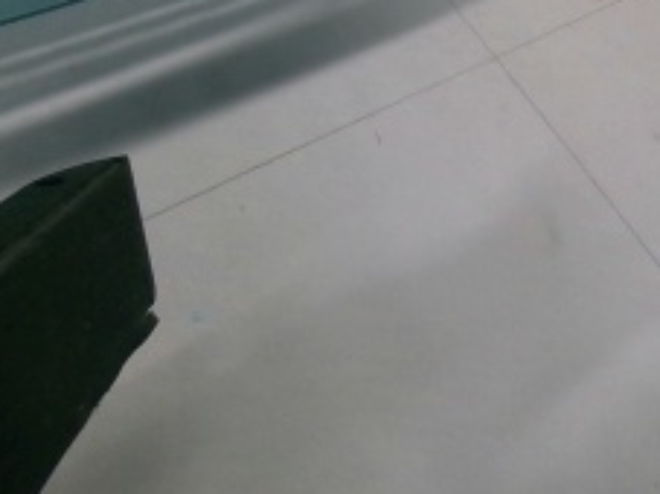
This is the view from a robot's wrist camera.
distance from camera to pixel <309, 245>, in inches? 5.5 in
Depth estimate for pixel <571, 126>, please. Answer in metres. 0.158 m
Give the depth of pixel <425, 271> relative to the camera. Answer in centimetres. 13.9 cm
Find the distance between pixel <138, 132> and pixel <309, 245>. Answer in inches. 1.8 in
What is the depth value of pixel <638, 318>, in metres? 0.138 m
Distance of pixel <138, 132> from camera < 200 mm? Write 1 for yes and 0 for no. 1
